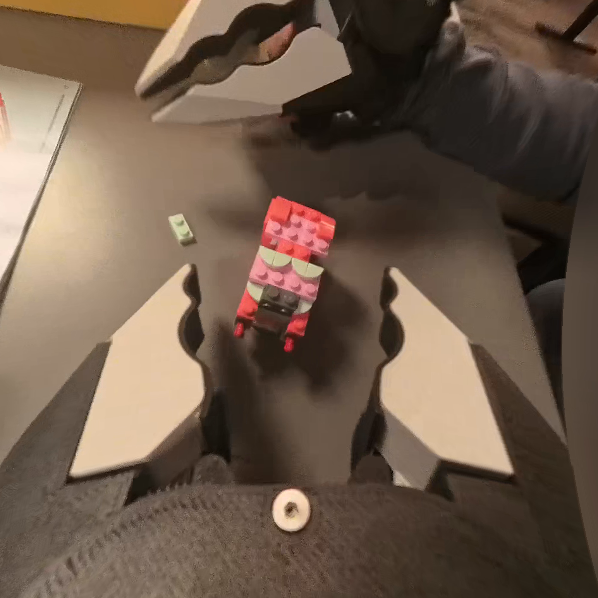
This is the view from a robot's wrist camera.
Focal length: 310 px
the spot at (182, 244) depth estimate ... 17.5 centimeters.
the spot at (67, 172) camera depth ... 17.1 centimeters.
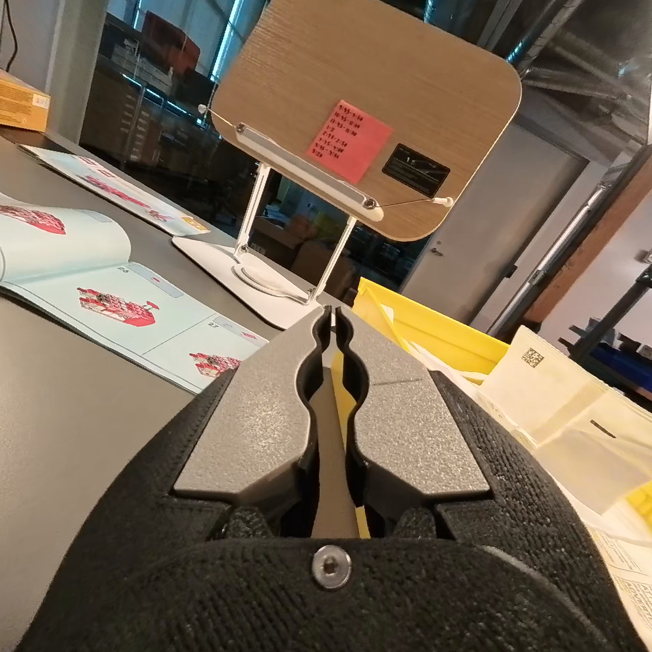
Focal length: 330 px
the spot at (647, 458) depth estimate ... 17.9 centimeters.
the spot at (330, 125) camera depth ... 41.5 centimeters.
